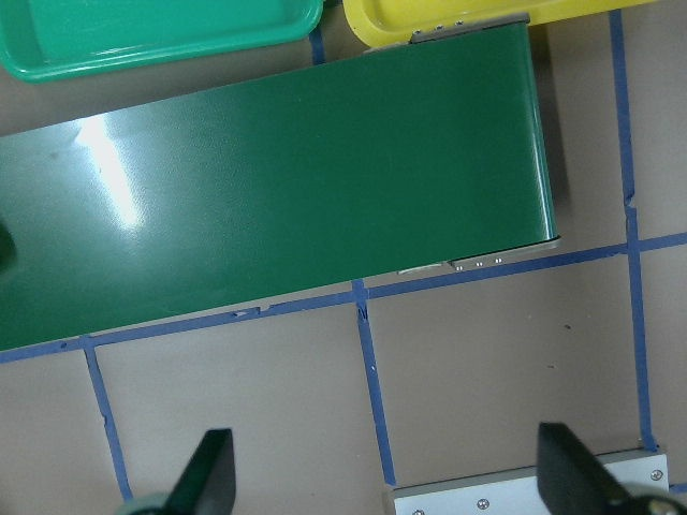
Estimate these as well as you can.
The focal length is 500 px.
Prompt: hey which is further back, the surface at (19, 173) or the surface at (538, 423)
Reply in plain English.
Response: Of the surface at (19, 173) and the surface at (538, 423), the more remote from the camera is the surface at (538, 423).

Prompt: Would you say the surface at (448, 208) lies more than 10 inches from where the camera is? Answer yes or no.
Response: Yes

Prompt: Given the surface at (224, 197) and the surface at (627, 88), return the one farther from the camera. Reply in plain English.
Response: As for the surface at (224, 197) and the surface at (627, 88), the farther away is the surface at (627, 88).

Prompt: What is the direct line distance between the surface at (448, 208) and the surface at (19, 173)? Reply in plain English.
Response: The straight-line distance between the surface at (448, 208) and the surface at (19, 173) is 11.8 inches.

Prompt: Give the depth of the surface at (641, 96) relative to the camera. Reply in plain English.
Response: The camera sees the surface at (641, 96) at a depth of 15.8 inches.

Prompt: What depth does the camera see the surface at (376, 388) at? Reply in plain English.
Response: From where the picture was taken, the surface at (376, 388) is about 17.6 inches away.

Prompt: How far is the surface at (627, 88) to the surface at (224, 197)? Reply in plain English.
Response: The 3D distance between the surface at (627, 88) and the surface at (224, 197) comes to 13.0 inches.

